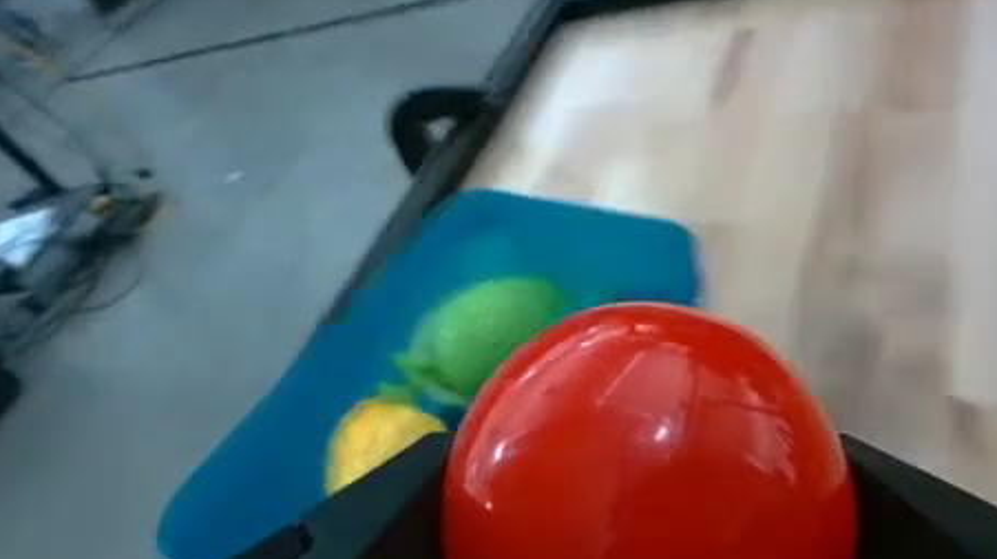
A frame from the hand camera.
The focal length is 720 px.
Moving sideways at a steady speed, the red tomato located at (655, 522) would exit the picture slowest by heading which way, right or left?

left

If the arm picks up objects in order from the right of the image to the left, which does it grab first, the red tomato located at (655, 522) or the yellow fruit located at (383, 425)?

the red tomato

With view-space z negative in front of the camera, would the yellow fruit located at (383, 425) or the red tomato located at (655, 522) have a z of greater magnitude? Answer the yellow fruit located at (383, 425) or the red tomato located at (655, 522).

the yellow fruit

